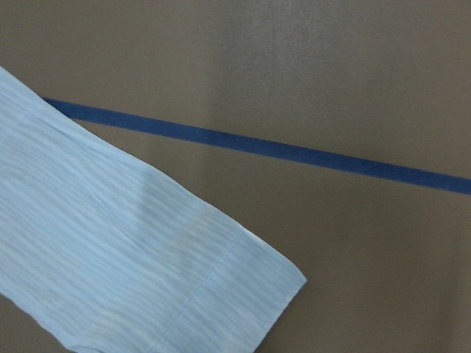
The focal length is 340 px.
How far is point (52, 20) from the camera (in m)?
0.23
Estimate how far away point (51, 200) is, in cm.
21.4
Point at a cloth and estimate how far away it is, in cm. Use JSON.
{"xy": [121, 262], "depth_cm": 21.2}
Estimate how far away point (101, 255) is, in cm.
21.3
